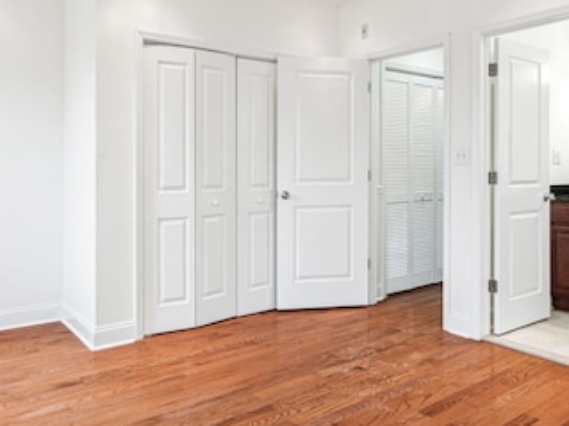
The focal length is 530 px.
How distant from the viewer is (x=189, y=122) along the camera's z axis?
3.87 metres

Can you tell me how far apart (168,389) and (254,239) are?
1.60 meters

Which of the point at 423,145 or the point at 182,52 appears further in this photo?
the point at 423,145

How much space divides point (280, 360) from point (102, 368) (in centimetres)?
106

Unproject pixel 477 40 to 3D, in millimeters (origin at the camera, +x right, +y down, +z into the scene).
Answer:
(1298, -1171, 3486)

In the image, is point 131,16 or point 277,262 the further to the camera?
point 277,262

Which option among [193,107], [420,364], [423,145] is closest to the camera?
[420,364]

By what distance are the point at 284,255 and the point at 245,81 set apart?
1449mm

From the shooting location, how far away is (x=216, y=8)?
393cm

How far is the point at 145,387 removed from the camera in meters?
2.99

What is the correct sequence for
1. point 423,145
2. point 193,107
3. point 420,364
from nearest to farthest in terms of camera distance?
point 420,364 < point 193,107 < point 423,145

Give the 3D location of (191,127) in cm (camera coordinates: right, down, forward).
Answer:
(-68, -64, 388)

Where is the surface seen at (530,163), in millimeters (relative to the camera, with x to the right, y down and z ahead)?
(1781, -370, 3811)

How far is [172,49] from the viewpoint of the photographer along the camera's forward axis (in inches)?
148

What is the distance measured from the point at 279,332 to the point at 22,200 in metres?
2.15

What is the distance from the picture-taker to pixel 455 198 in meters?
3.74

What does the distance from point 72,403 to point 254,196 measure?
6.63ft

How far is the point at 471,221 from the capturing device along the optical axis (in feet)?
12.0

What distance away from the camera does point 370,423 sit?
2536 millimetres

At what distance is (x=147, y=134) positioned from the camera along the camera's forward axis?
3.71 metres

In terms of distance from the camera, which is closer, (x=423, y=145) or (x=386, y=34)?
(x=386, y=34)

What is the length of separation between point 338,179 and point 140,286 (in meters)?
1.77

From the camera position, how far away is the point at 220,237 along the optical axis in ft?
13.6
